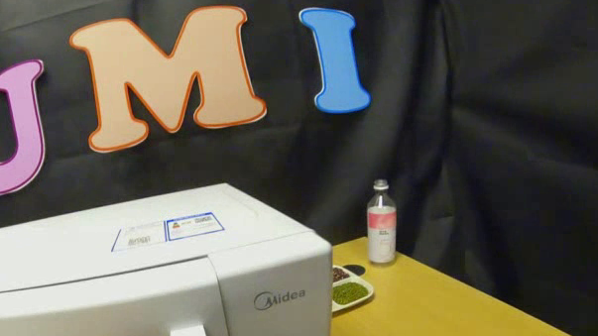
**Which is at a greater distance from the camera, the pink label near (381, 210) or the divided snack dish near (349, 290)?
1: the divided snack dish
2: the pink label**
2

**How far apart are the surface at (306, 200) and the divided snack dish near (349, 290) in real space, point to point?
1: 0.06 m
2: 0.25 m
3: 0.10 m
4: 0.16 m**
2

**How far from the camera would you say the surface at (183, 224) is?
1: 0.05 m
2: 0.49 m
3: 0.11 m
4: 0.24 m**
4

**Depth-wise, the surface at (195, 223) or the white microwave near (63, 307): which comes first?
1: the white microwave near (63, 307)
2: the surface at (195, 223)**
1

**How much distance separates the camera from the surface at (416, 210)?
1: 1.43 m
2: 0.84 m**
2

**Estimate the distance that separates the surface at (482, 227) and the white microwave near (63, 307).
1: 1.44 m
2: 1.00 m**
2

**So which is further, the surface at (218, 86) or the surface at (306, 200)?
1: the surface at (218, 86)
2: the surface at (306, 200)**
2

**Give me the range from the camera to the surface at (482, 227).
1: 1.47 m
2: 2.57 m
3: 4.50 m
4: 0.84 m**
4

